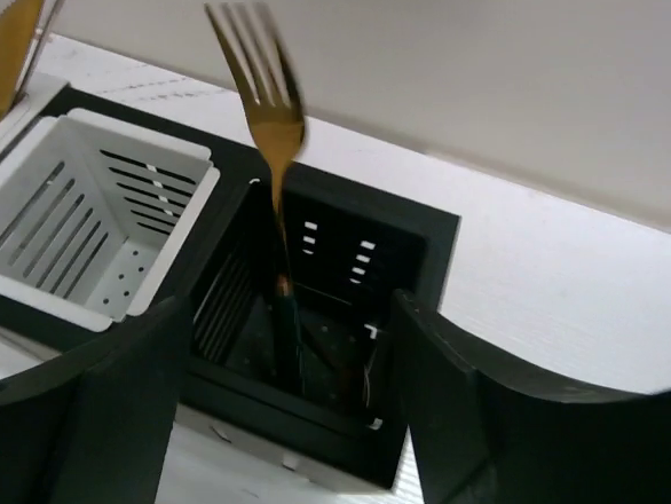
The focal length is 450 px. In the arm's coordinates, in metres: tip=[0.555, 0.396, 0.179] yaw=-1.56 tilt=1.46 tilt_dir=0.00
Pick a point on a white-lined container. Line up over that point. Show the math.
White-lined container: pixel (73, 229)
Where the gripper would land: (288, 366)
Error right in the image ~ -0.113 m
Error up in the image ~ 0.070 m
Image right, in the arm's axes = (cos(yaw), sin(yaw)) = (cos(-1.56), sin(-1.56)) = (0.011, -1.000)
Image up, in the arm's axes = (-sin(yaw), cos(yaw)) = (1.000, 0.011)
Move = error right * image right + error up * image up = -0.113 * (0.011, -1.000) + 0.070 * (1.000, 0.011) = (0.069, 0.114) m
New position = tip + move = (0.555, 0.396) + (0.069, 0.114) = (0.624, 0.510) m
Length of the move = sqrt(0.069**2 + 0.114**2) = 0.133 m
Already lined up (within 0.02 m)? 0.133 >= 0.02, so no
